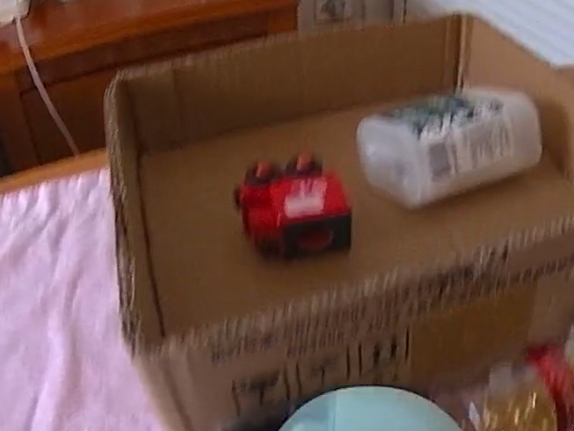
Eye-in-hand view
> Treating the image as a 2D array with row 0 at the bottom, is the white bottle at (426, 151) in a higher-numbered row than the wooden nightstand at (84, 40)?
no
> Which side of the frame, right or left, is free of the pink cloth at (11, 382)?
right
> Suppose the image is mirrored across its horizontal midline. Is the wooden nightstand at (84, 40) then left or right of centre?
left
